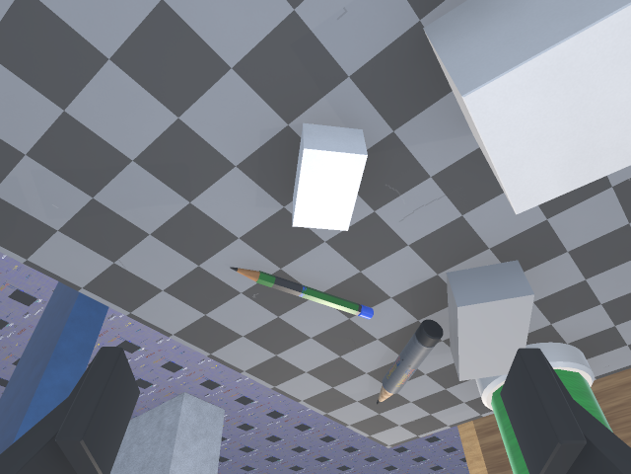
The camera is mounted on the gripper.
- the block seen at (327, 176) depth value: 20.8 cm
- camera proximity the marker seen at (410, 358) vs the pencil seen at (307, 292): the pencil
- more remote of the surface at (26, 376) and the surface at (135, 273): the surface at (26, 376)
- the surface at (213, 67) depth from viewpoint: 19.3 cm
- estimated depth of the surface at (135, 421): 248.9 cm
